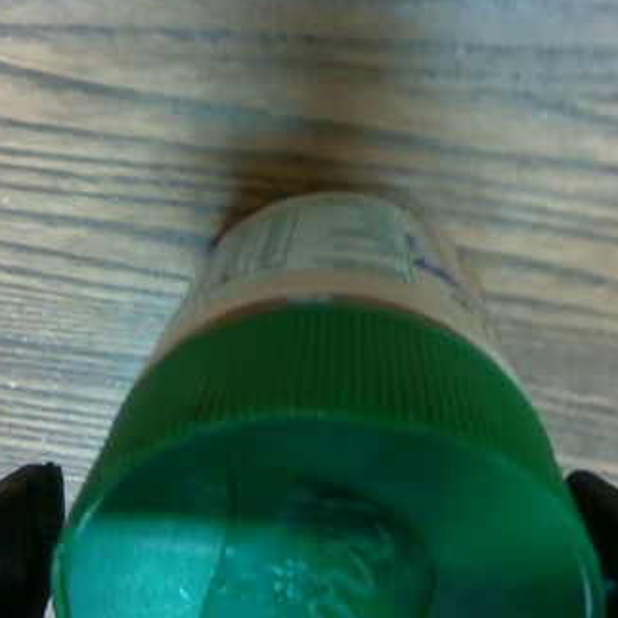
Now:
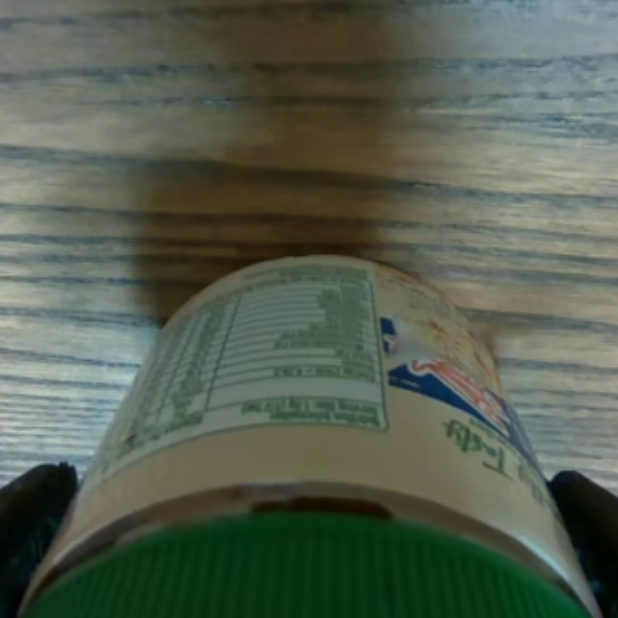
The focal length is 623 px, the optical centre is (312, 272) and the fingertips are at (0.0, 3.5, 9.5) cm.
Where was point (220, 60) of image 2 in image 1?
[272, 29]
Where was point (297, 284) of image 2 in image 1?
[340, 205]
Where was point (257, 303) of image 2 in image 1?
[312, 213]
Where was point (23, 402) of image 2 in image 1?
[81, 302]
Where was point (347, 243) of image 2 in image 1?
[360, 183]
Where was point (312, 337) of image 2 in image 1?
[358, 232]
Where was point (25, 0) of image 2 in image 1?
out of view
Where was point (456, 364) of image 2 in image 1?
[454, 272]
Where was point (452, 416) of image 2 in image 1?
[455, 293]
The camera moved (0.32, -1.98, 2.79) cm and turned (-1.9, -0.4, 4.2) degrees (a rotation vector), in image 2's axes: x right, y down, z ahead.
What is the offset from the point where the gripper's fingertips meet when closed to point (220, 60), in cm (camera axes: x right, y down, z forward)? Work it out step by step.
Match in image 1: (272, 29)
Lens distortion: small
With the camera's turn undone = (272, 29) rotated by (1.9, 0.4, -4.2) degrees = (257, 9)
Shift in y = 9 - 60 = -51 px
Pixels from centre = 9 - 272 = -263 px
Depth = (focal length * move down - pixels from centre * move ahead) / shift = (623 * (-1.98) - (-263) * 2.79) / (-51) = (-1233.54 - (-733.77)) / (-51) = -499.77 / (-51) = 9.8 cm
Right of the camera = (x - centre x) * depth / focal length = (220 - 312) * 9.8 / 623 = -1.4 cm
Down from the camera = (y - centre y) * depth / focal length = (60 - 272) * 9.8 / 623 = -3.3 cm
Offset = (right, down, depth) - fingertips = (-1.4, -3.3, 9.8) - (0.0, 3.5, 9.5) = (-1.4, -6.8, 0.3) cm
Between the fingers? no
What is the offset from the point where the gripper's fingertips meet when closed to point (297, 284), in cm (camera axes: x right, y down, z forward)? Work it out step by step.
Match in image 1: (340, 205)
Lens distortion: small
With the camera's turn undone = (340, 205) rotated by (1.9, 0.4, -4.2) degrees = (339, 182)
Shift in y = 182 - 284 = -102 px
Pixels from centre = 182 - 272 = -90 px
Depth = (focal length * move down - pixels from centre * move ahead) / shift = (623 * (-1.98) - (-90) * 2.79) / (-102) = (-1233.54 - (-251.1)) / (-102) = -982.44 / (-102) = 9.6 cm
Right of the camera = (x - centre x) * depth / focal length = (297 - 312) * 9.6 / 623 = -0.2 cm
Down from the camera = (y - centre y) * depth / focal length = (284 - 272) * 9.6 / 623 = 0.2 cm
Offset = (right, down, depth) - fingertips = (-0.2, 0.2, 9.6) - (0.0, 3.5, 9.5) = (-0.2, -3.3, 0.1) cm
Between the fingers? no
